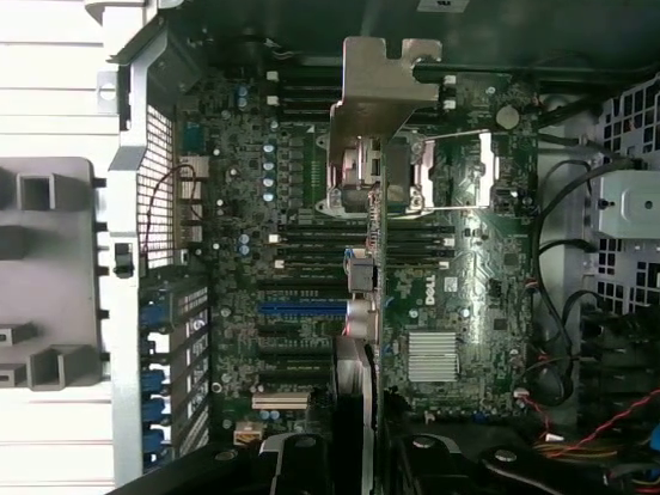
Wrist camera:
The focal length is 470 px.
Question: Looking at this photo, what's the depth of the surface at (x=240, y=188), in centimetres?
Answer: Roughly 40.8 cm from the viewpoint.

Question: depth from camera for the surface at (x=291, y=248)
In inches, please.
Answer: Roughly 16.0 in from the viewpoint.

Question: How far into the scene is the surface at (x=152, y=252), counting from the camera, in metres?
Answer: It's 0.325 m away.

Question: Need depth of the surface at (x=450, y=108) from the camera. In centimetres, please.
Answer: Estimated at 39.3 cm.

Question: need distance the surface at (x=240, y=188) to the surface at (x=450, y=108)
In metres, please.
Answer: Close to 0.188 m.

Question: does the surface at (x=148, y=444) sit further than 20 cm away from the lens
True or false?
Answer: true

